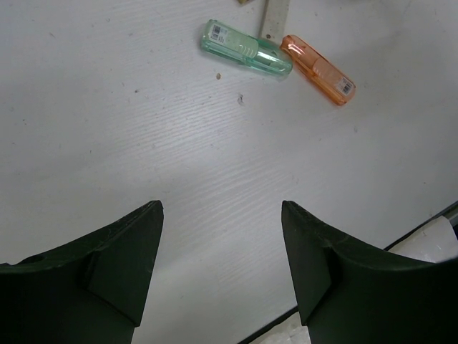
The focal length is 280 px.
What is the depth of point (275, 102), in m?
0.255
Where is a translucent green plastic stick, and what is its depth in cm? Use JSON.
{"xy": [245, 48], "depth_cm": 24.0}
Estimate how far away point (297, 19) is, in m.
0.274
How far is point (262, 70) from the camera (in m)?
0.253
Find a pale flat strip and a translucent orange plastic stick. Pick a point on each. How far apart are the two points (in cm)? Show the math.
Pale flat strip: pixel (275, 18), depth ≈ 25.4 cm
Translucent orange plastic stick: pixel (317, 69), depth ≈ 25.8 cm
Offset across the image ≈ 6.0 cm
Depth offset = 25.8 - 25.4 = 0.4 cm
Total distance = sqrt(offset across the image^2 + depth offset^2) = sqrt(6.0^2 + 0.4^2) = 6.0 cm
